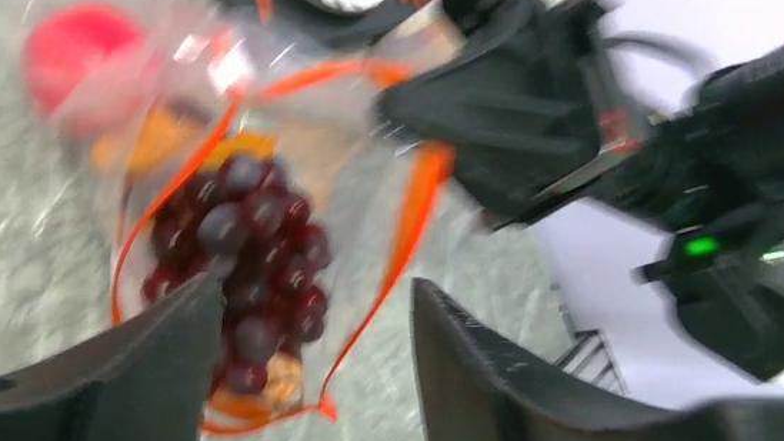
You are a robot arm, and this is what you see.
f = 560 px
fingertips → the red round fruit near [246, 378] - 114 millimetres
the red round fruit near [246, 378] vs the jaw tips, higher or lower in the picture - lower
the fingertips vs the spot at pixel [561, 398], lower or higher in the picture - higher
